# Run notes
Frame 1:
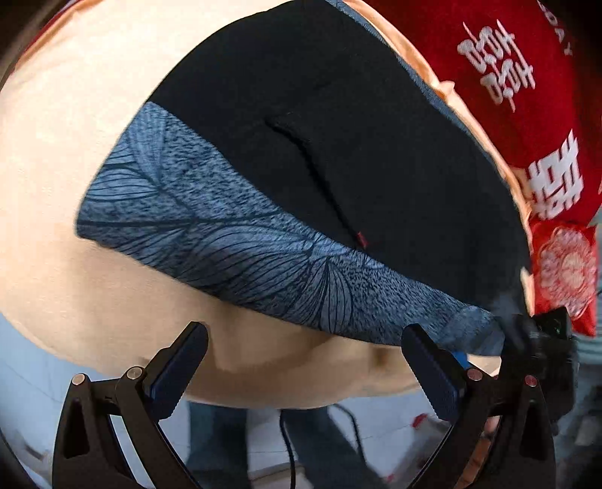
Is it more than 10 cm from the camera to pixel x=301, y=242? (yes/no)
Yes

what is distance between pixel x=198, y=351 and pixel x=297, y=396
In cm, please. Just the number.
10

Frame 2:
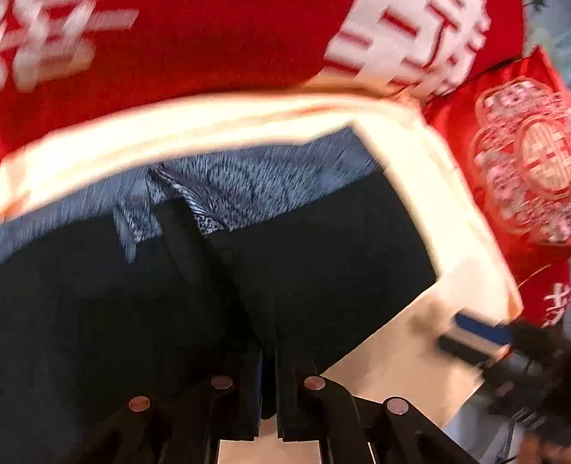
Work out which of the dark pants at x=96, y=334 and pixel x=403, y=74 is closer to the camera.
dark pants at x=96, y=334

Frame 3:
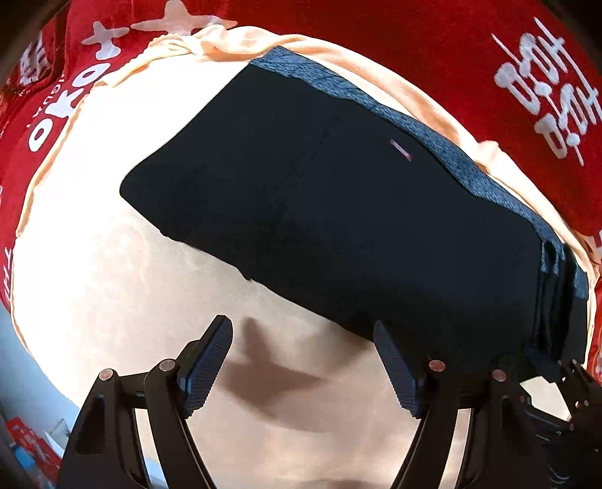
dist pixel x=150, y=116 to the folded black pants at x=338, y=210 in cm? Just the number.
18

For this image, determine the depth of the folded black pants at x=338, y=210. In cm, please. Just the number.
14

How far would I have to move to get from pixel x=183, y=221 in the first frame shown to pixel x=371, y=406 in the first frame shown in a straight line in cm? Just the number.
101

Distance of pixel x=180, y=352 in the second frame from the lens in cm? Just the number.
15

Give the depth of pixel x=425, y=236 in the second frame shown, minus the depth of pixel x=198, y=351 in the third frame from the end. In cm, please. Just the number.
19

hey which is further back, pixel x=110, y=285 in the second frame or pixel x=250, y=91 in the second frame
pixel x=250, y=91 in the second frame

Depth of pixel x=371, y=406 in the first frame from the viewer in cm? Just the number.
80

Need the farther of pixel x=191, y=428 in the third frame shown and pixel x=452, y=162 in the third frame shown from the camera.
pixel x=452, y=162 in the third frame shown

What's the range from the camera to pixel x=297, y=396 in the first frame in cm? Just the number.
16

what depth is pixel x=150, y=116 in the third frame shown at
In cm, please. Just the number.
14

